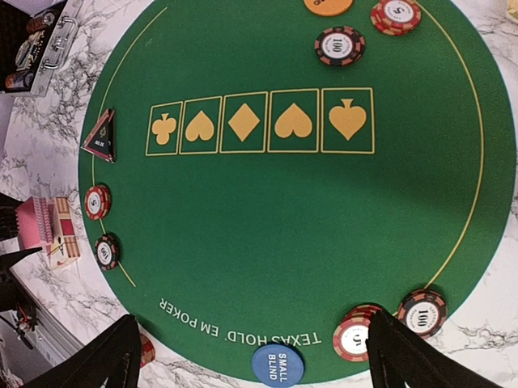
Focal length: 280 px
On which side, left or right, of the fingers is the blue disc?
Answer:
For the blue disc, it's right.
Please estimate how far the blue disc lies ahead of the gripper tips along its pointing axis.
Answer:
It's 6.4 centimeters.
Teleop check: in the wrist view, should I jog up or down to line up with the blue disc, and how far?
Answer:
Roughly 14.4 centimeters down.
